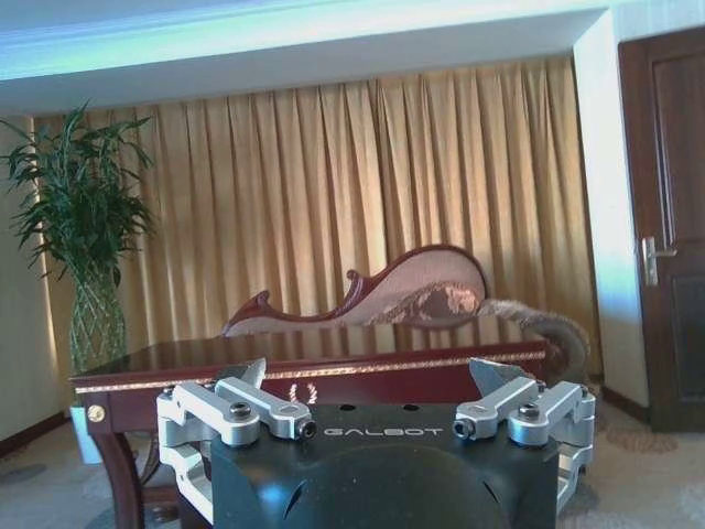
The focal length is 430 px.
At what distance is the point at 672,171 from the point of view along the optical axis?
2.165m

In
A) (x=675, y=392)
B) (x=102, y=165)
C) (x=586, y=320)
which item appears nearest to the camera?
(x=675, y=392)

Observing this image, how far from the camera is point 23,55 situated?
2503 mm

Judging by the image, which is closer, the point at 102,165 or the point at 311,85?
the point at 102,165

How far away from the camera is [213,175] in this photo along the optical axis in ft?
10.705

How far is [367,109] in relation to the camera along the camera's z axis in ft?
10.472

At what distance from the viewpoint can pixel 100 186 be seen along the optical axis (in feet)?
8.687

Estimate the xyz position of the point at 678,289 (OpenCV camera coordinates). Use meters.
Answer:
(1.676, 0.115, 2.173)

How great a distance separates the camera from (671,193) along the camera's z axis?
217.0 centimetres

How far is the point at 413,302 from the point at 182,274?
1.861 meters

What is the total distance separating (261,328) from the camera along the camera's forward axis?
8.467ft

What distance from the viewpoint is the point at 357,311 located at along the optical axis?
8.670ft

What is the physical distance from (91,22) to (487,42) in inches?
92.25

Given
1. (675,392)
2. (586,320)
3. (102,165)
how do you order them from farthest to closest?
(586,320)
(102,165)
(675,392)

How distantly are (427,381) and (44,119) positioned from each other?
3.623 metres

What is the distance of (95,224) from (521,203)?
112.68 inches

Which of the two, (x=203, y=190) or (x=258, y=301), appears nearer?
(x=258, y=301)

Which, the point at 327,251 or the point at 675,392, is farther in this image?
the point at 327,251

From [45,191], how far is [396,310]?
214.1cm

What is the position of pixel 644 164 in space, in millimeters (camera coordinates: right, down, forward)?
(1525, -525, 2198)

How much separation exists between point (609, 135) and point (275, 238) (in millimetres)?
2242

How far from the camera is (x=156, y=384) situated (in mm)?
1086

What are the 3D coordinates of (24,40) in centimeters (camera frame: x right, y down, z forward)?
(-187.9, -131.7, 249.0)
